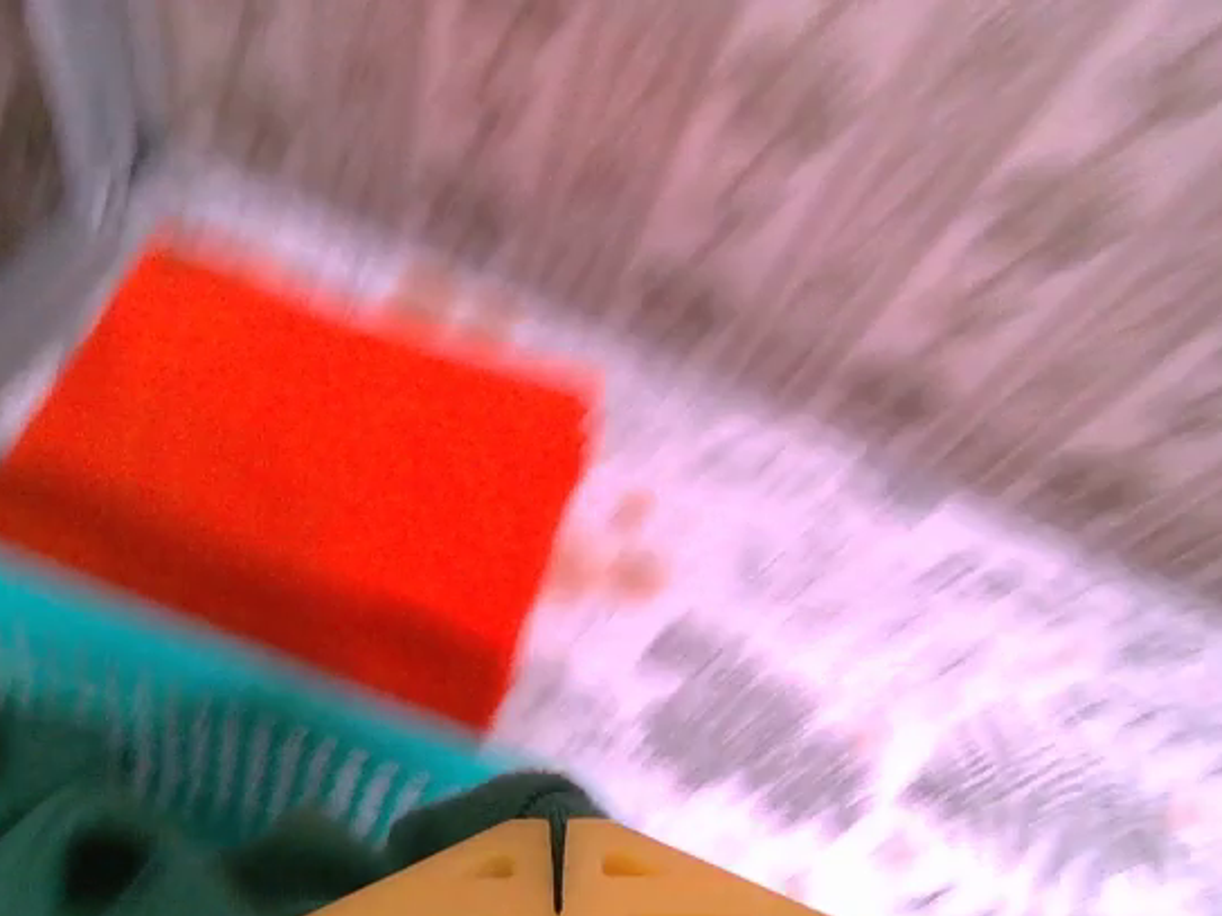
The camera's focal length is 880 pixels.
What is the length of the orange cloth at its widest or tallest, whichever is longer?
Answer: Roughly 24 cm at its longest.
Find the distance between the orange cloth and the camera.
Answer: Roughly 41 cm.
